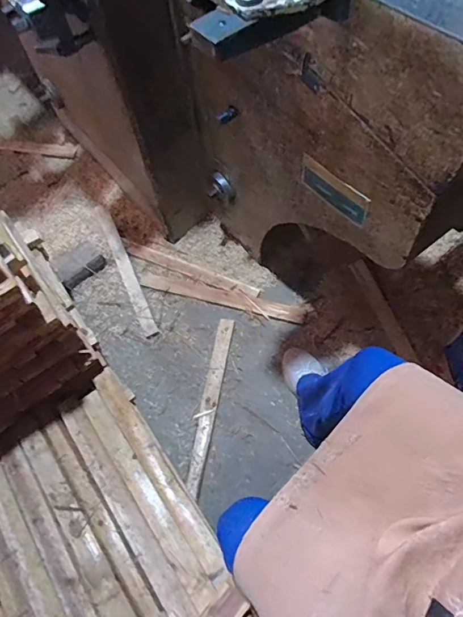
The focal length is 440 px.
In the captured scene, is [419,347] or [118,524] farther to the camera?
[419,347]

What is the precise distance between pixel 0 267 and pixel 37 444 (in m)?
0.38

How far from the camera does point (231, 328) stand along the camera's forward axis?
118.8cm

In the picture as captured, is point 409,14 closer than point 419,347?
Yes

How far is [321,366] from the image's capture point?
1110mm

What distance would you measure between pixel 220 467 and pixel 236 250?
2.003 feet

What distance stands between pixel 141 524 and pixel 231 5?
77.5 cm

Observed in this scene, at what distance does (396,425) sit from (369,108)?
439mm

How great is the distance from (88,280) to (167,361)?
34.5cm

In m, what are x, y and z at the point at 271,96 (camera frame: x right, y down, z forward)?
(0.069, -0.367, 0.763)

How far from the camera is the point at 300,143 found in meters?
0.78

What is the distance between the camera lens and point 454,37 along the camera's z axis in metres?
0.46

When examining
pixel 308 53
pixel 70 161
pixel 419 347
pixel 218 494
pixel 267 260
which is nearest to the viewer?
pixel 308 53

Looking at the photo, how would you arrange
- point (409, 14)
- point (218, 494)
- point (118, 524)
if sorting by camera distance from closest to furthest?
point (409, 14) < point (118, 524) < point (218, 494)

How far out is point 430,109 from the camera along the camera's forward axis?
53.2 centimetres

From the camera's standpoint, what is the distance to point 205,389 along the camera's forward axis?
1118 mm

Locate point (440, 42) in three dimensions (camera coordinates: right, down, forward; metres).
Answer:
(0.225, -0.286, 0.475)

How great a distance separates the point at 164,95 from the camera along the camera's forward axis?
0.96 meters

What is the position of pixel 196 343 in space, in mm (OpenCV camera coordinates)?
(-94, 94, 1193)

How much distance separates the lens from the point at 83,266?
127.6 centimetres

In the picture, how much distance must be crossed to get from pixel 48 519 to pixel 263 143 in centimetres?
79.5

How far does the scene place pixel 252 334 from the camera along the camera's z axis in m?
1.19
